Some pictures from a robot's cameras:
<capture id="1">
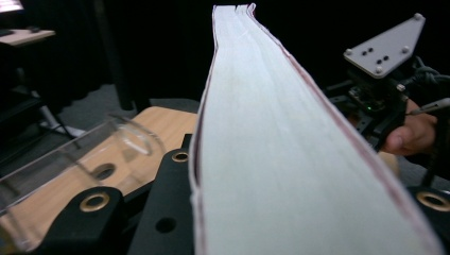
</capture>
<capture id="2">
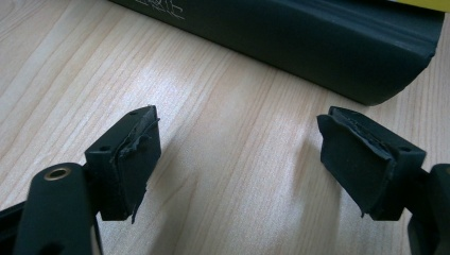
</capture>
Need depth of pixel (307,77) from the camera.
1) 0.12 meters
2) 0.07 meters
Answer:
1
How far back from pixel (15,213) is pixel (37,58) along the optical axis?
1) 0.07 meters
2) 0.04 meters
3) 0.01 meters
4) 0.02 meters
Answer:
1
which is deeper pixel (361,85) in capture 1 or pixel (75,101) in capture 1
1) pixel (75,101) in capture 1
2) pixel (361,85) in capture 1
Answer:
1
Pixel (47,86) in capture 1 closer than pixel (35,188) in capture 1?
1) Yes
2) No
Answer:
2
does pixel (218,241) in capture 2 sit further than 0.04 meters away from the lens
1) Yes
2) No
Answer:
1
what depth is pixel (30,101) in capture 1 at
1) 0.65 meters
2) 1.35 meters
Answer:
2
